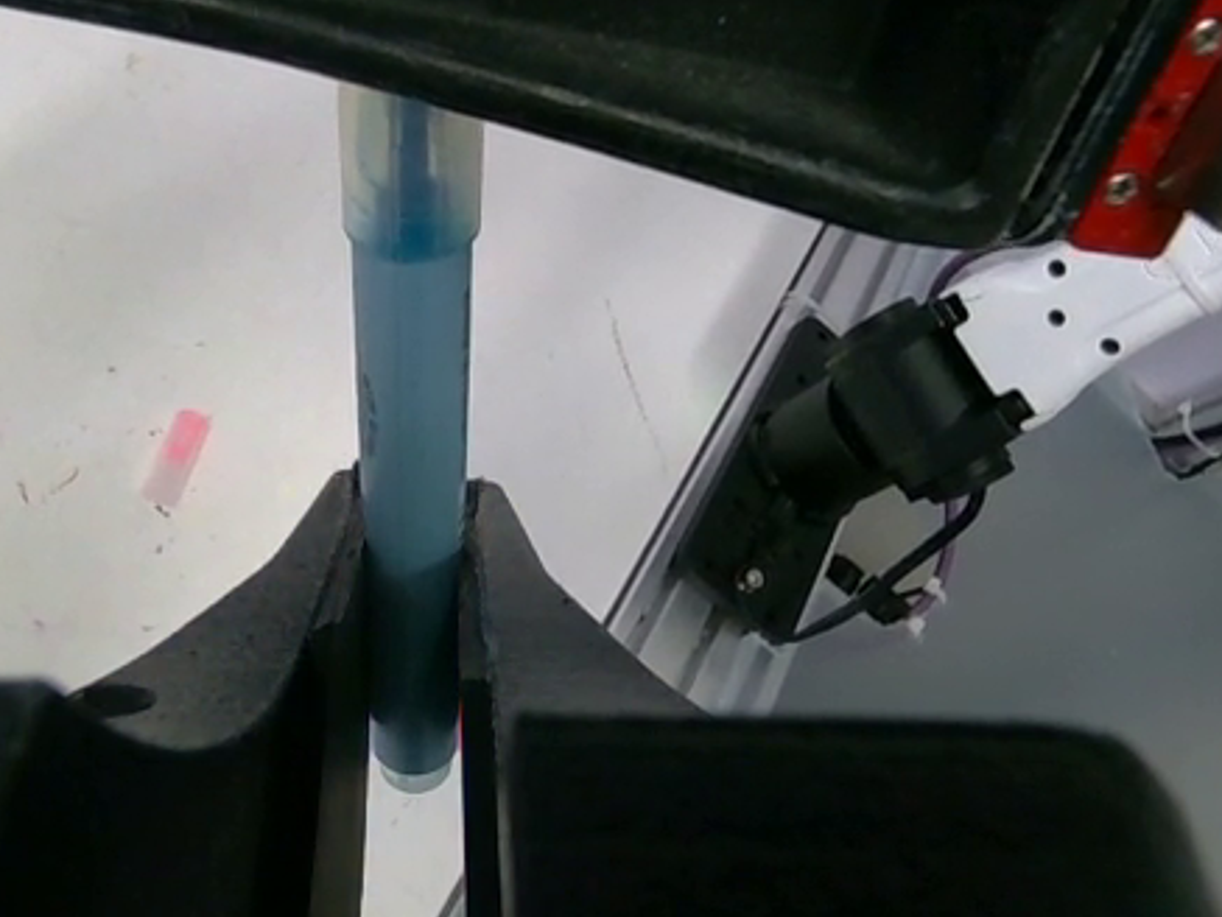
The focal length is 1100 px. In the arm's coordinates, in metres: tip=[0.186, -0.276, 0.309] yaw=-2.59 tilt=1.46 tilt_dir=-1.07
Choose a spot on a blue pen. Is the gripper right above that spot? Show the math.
Blue pen: at (412, 395)
Going straight down, the gripper lands at: (92, 829)
Offset right in the image ≈ -0.019 m (as if seen from straight overhead; perspective puts the point's pixel right of the landing spot)
Offset up in the image ≈ -0.010 m (as if seen from straight overhead; perspective puts the point's pixel above the landing spot)
Image right, in the arm's axes = (cos(yaw), sin(yaw)) = (cos(-2.59), sin(-2.59)) = (-0.852, -0.524)
Image up, in the arm's axes = (-sin(yaw), cos(yaw)) = (0.524, -0.852)
Move = offset right * image right + offset up * image up = -0.019 * (-0.852, -0.524) + (-0.010) * (0.524, -0.852) = (0.011, 0.018) m
Target = tip + move = (0.186, -0.276) + (0.011, 0.018) = (0.197, -0.258) m
Distance to move = sqrt(0.011^2 + 0.018^2) = 0.021 m
Lined up (within 0.02 m)? 0.021 >= 0.02, so no
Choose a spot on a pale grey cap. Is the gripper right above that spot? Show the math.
Pale grey cap: at (406, 169)
Going straight down, the gripper lands at: (92, 829)
Offset right in the image ≈ -0.027 m (as if seen from straight overhead; perspective puts the point's pixel right of the landing spot)
Offset up in the image ≈ 0.000 m
Image right, in the arm's axes = (cos(yaw), sin(yaw)) = (cos(-2.59), sin(-2.59)) = (-0.852, -0.524)
Image up, in the arm's axes = (-sin(yaw), cos(yaw)) = (0.524, -0.852)
Move = offset right * image right + offset up * image up = -0.027 * (-0.852, -0.524) + 0.000 * (0.524, -0.852) = (0.023, 0.014) m
Target = tip + move = (0.186, -0.276) + (0.023, 0.014) = (0.209, -0.262) m
Distance to move = sqrt(0.023^2 + 0.014^2) = 0.027 m
Lined up (within 0.02 m)? 0.027 >= 0.02, so no
